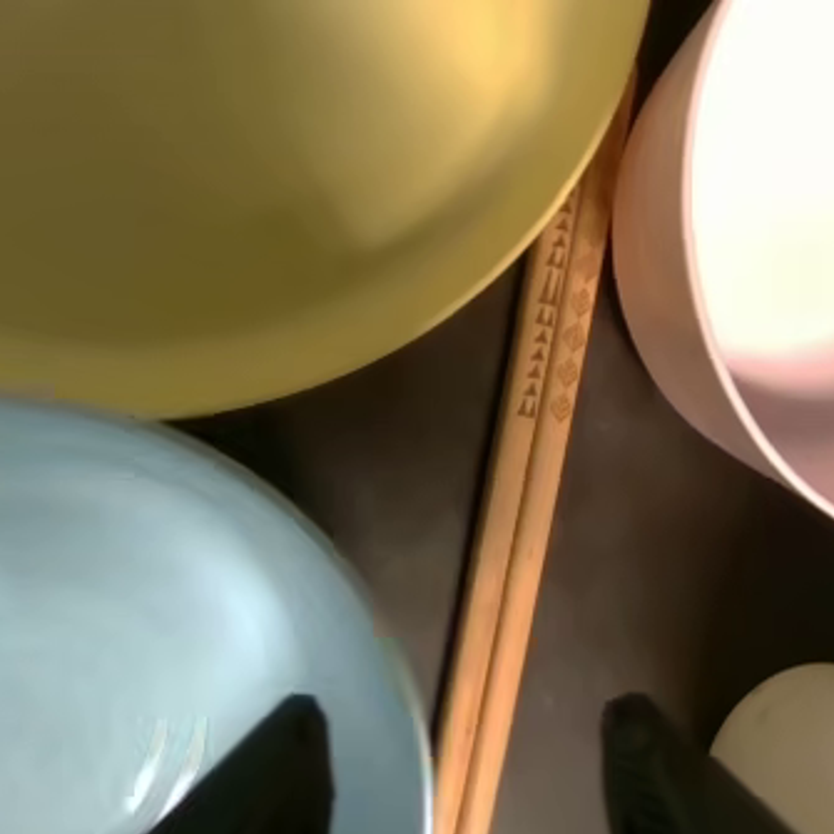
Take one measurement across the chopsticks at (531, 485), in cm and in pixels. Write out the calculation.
Actual size ≈ 1.6 cm
Edges: (486, 476), (560, 491)
Size in pixels = sqrt((560 - 486)^2 + (491 - 476)^2) = 76 px
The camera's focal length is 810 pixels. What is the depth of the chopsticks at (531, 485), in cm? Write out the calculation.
Depth = focal length * actual size / size in pixels = 810 * 1.6 / 76 = 17.1 cm
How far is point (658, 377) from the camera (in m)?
0.164
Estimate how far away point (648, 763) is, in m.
0.075
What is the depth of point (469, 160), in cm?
15.4
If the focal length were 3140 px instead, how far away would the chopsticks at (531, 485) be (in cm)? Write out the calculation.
Depth = focal length * actual size / size in pixels = 3140 * 1.6 / 76 = 66.1 cm
